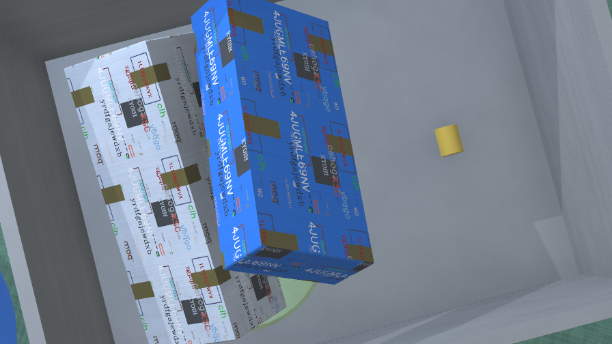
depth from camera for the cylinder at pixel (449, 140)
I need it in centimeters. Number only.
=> 86.7
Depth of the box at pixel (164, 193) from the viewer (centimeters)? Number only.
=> 70.9
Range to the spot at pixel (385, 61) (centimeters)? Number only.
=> 89.0
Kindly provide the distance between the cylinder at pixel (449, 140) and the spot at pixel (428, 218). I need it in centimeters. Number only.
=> 6.7
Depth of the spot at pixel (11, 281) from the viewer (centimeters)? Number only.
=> 87.9
